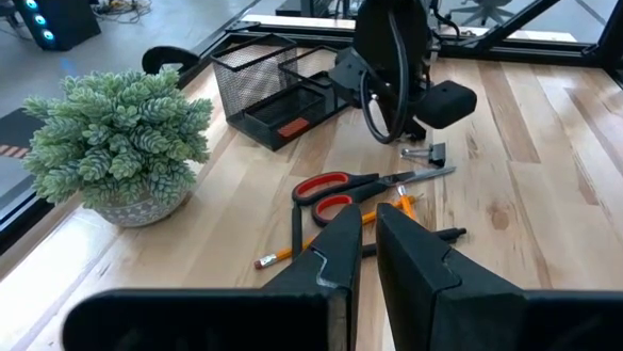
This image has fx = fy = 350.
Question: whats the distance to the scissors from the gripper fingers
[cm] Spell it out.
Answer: twenty-seven centimetres

